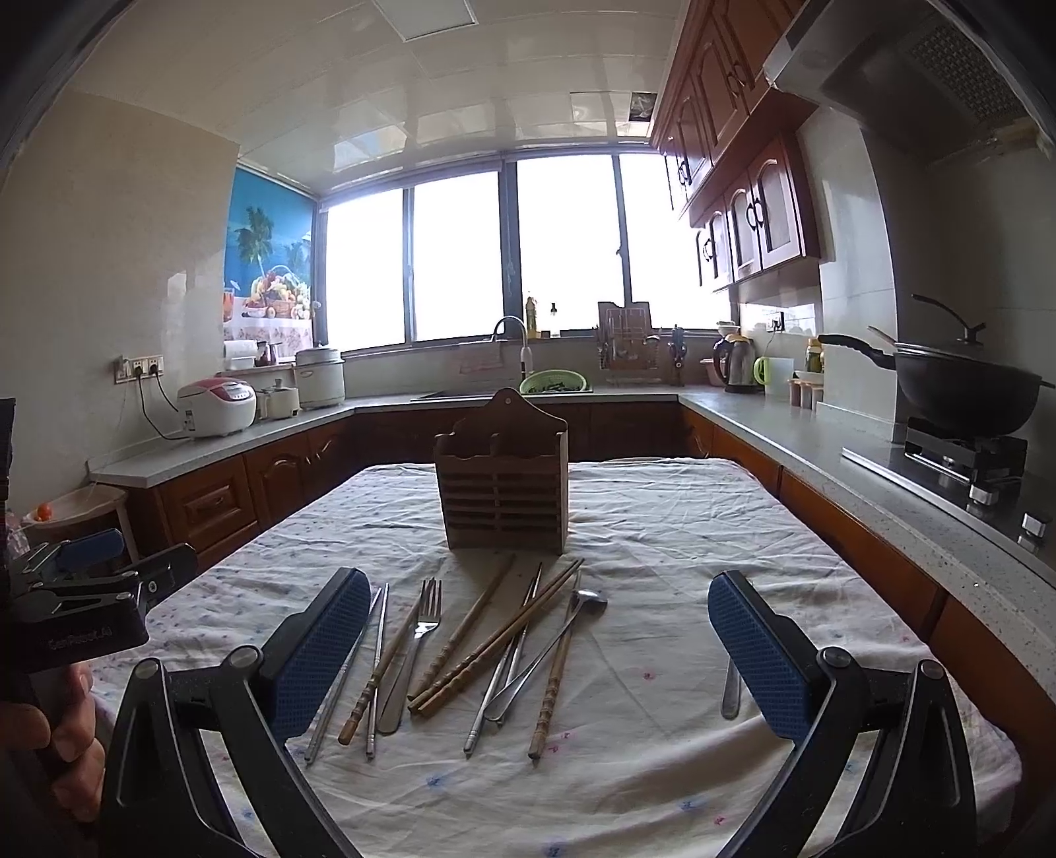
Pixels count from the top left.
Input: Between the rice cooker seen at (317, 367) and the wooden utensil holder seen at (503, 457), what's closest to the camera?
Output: Between the rice cooker seen at (317, 367) and the wooden utensil holder seen at (503, 457), the one that comes first in depth is the wooden utensil holder.
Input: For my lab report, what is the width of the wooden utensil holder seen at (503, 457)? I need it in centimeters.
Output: From the image, the width of the wooden utensil holder seen at (503, 457) is estimated at 15.0 cm.
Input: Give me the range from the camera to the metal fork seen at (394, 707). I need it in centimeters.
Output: From the viewpoint of this photo, the metal fork seen at (394, 707) is 23.0 cm away.
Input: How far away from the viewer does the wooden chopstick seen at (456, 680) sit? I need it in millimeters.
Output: The z-distance from the camera to the wooden chopstick seen at (456, 680) is 255 mm.
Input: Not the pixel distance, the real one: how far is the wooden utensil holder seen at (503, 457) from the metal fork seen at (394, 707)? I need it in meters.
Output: In the real scene, the wooden utensil holder seen at (503, 457) and the metal fork seen at (394, 707) are separated by 0.283 m, point to point.
